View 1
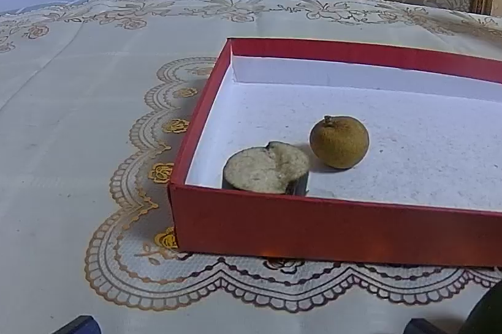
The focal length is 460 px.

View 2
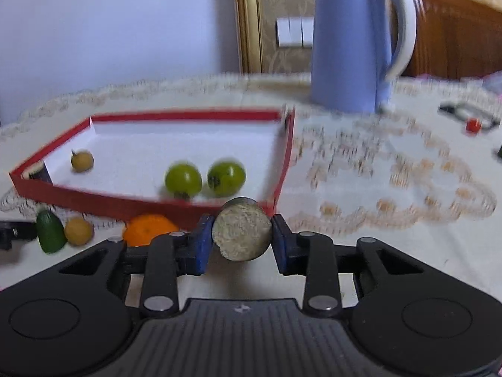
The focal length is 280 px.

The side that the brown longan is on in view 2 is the left.
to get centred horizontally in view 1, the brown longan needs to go left.
